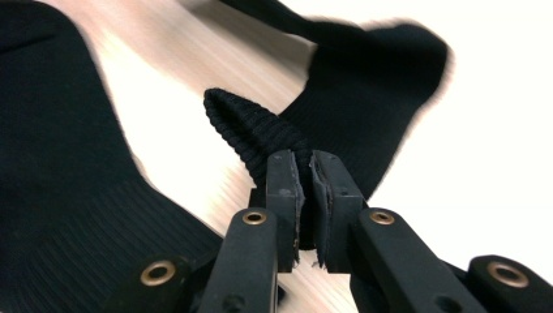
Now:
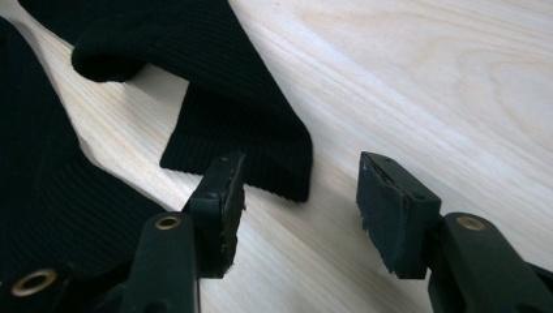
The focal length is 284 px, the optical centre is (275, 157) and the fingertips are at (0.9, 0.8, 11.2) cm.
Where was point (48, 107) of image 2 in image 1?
[101, 115]
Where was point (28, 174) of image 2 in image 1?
[64, 180]
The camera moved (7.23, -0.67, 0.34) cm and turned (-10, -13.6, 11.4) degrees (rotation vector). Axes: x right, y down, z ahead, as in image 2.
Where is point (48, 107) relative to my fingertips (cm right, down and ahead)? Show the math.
Match in image 1: (101, 115)
Lens distortion: small
Without the rotation = (101, 115) rotated by (10, 13.6, -11.4) degrees = (171, 97)
Disparity in x = 171 - 48 = 123 px
Pixels from centre = 171 - 275 = -104 px
Depth = (focal length * move right - pixels from centre * move ahead) / disparity = (284 * 7.23 - (-104) * 0.34) / 123 = (2053.32 - (-35.36)) / 123 = 2088.68 / 123 = 17.0 cm
Right of the camera = (x - centre x) * depth / focal length = (48 - 275) * 17.0 / 284 = -13.6 cm
Down from the camera = (y - centre y) * depth / focal length = (107 - 157) * 17.0 / 284 = -3.0 cm
From the fingertips = (right, down, depth) - fingertips = (-13.6, -3.0, 17.0) - (0.9, 0.8, 11.2) = (-14.5, -3.8, 5.8) cm
If I closed now, would that point be between the fingertips? no
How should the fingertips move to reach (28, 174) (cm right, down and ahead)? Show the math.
Match in image 1: (64, 180)
Lens distortion: small
Without the rotation = (64, 180) rotated by (10, 13.6, -11.4) degrees = (158, 160)
Disparity in x = 158 - 28 = 130 px
Pixels from centre = 158 - 275 = -117 px
Depth = (focal length * move right - pixels from centre * move ahead) / disparity = (284 * 7.23 - (-117) * 0.34) / 130 = (2053.32 - (-39.78)) / 130 = 2093.1 / 130 = 16.1 cm
Right of the camera: about -14.2 cm
Down from the camera: about 1.0 cm
From the fingertips = (right, down, depth) - fingertips = (-14.2, 1.0, 16.1) - (0.9, 0.8, 11.2) = (-15.1, 0.2, 4.9) cm
If I closed now, would that point be between the fingertips? no
